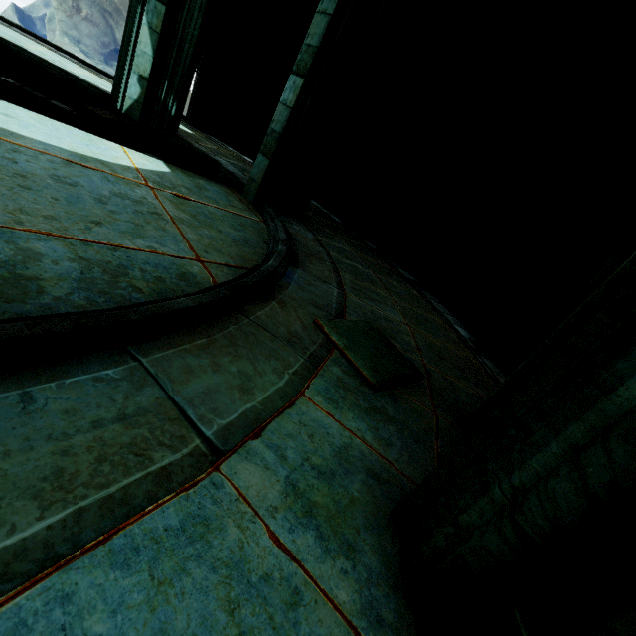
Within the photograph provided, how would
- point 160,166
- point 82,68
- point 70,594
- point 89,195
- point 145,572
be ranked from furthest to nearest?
point 82,68 > point 160,166 > point 89,195 > point 145,572 > point 70,594

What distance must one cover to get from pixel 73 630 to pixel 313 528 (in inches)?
29.3

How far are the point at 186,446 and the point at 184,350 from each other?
1.87ft

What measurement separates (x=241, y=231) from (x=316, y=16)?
3281mm

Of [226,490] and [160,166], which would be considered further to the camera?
[160,166]

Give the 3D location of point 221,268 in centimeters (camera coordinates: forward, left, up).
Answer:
(281, 86, 43)

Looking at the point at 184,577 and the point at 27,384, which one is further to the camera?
the point at 27,384

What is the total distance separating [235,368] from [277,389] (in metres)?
0.26

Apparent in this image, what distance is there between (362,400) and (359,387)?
139mm

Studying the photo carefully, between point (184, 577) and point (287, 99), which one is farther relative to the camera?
point (287, 99)

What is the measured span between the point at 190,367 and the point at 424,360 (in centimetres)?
243

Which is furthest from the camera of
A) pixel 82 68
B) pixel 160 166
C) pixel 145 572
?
pixel 82 68

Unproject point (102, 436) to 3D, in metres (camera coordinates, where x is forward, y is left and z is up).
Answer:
(1.12, 0.76, -0.42)

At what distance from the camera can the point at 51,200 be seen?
234cm

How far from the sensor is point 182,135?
23.4 ft

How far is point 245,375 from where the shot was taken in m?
1.75

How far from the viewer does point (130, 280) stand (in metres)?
2.03

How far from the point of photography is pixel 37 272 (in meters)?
1.69

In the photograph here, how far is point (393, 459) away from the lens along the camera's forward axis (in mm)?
1785

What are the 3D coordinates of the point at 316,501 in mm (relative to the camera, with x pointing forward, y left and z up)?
(1332, 6, -768)

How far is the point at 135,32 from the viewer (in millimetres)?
5730

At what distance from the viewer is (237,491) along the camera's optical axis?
120 cm

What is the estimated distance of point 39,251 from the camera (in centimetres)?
183
